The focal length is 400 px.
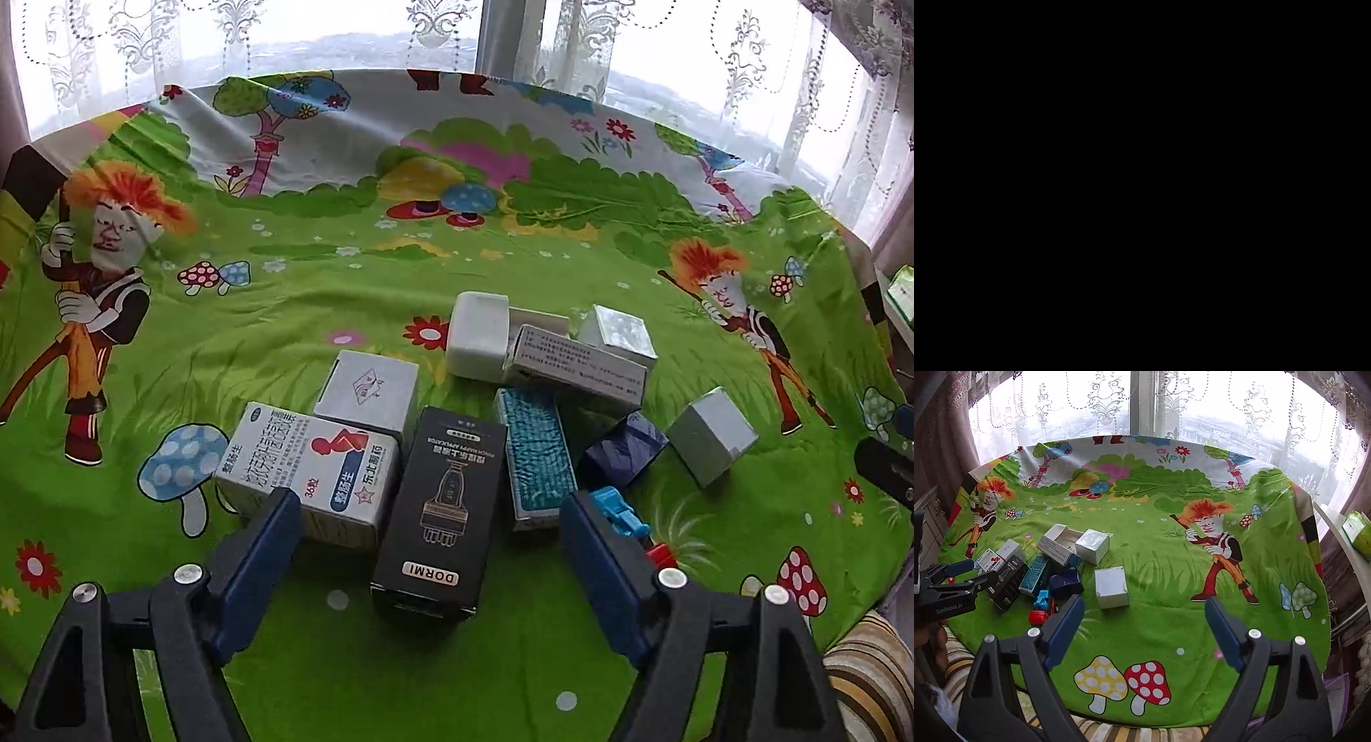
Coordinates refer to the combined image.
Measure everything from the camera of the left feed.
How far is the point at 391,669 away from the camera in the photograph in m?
0.13

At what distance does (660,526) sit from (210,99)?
23.72 inches

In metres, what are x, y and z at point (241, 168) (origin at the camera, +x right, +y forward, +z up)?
(-0.218, 0.337, 0.214)

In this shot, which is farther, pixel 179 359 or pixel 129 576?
pixel 179 359

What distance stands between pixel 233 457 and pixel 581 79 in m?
0.58

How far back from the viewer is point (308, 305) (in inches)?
10.54

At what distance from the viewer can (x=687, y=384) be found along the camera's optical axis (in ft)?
0.86

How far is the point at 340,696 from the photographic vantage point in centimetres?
11.8

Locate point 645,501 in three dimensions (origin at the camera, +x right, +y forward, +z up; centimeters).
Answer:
(10.6, 19.9, -7.1)

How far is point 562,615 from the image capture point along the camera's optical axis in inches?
6.07

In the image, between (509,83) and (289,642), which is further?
(509,83)

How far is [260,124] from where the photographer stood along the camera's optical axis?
14.04 inches

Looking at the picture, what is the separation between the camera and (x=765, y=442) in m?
0.24

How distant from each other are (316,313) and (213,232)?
15.1cm

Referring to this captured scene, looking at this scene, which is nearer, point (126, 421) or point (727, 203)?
point (126, 421)

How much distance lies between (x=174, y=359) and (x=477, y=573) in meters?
0.23

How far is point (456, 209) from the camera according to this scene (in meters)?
0.39
